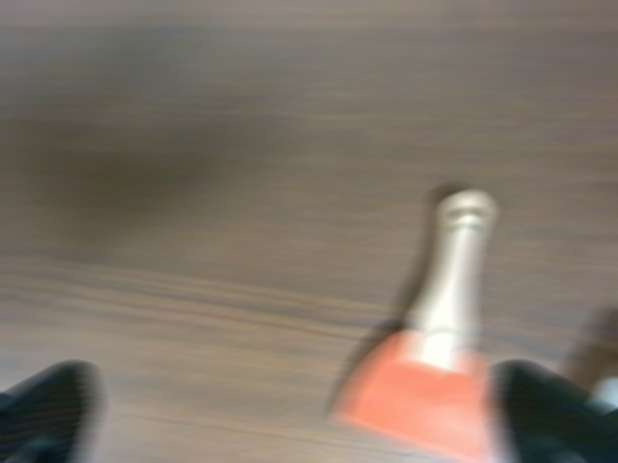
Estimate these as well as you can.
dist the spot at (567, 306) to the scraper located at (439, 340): 9.9 cm.
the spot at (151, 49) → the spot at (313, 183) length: 20.8 cm.
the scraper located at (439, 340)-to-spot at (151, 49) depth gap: 10.0 cm.
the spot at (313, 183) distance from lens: 34.0 cm.
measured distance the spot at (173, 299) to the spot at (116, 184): 11.4 cm.
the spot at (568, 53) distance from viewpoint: 36.5 cm.
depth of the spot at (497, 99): 35.5 cm.
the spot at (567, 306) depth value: 30.5 cm.
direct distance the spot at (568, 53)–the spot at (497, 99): 7.7 cm.
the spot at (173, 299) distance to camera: 31.7 cm.
